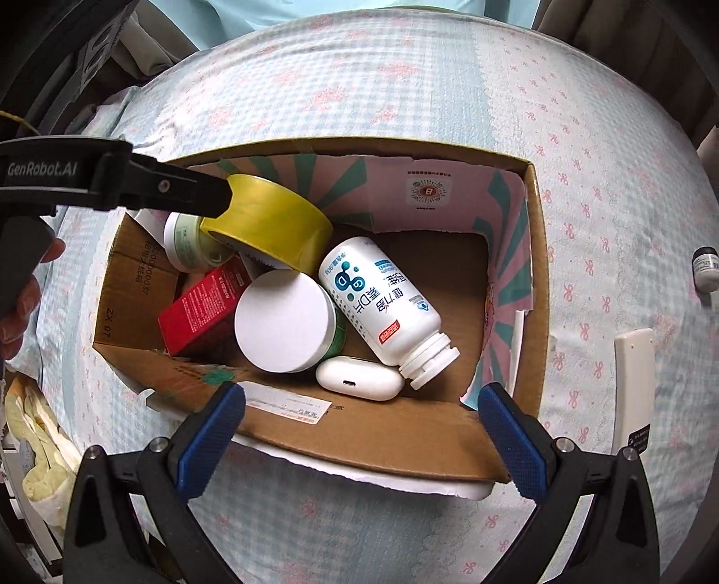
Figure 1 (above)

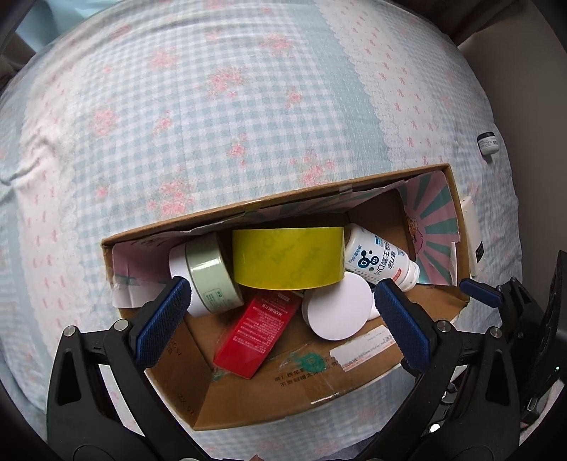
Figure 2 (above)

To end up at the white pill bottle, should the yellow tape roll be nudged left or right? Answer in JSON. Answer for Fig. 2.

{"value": "right"}

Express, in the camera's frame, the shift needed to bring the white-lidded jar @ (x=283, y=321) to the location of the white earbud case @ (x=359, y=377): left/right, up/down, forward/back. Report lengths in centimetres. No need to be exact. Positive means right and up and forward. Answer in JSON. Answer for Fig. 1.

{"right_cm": 5, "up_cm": -4, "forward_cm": 0}

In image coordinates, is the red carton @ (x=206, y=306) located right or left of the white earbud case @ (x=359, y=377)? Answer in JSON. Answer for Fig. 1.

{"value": "left"}

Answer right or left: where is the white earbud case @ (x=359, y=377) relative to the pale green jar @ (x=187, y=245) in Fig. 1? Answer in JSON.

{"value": "right"}

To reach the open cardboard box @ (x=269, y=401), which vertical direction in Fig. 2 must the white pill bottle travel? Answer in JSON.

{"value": "down"}

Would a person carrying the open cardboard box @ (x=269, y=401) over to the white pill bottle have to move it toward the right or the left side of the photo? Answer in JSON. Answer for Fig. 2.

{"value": "right"}

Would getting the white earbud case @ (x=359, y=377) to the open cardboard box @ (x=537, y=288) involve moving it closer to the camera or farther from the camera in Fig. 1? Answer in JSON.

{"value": "closer"}

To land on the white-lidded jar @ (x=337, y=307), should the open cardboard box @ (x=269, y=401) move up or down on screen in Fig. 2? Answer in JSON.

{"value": "up"}

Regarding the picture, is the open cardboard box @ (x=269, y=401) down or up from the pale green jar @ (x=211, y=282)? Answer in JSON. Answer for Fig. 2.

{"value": "down"}

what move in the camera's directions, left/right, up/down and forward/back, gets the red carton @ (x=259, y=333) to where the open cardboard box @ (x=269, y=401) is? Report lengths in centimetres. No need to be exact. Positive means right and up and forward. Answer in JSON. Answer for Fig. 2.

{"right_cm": 1, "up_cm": -6, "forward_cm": -4}

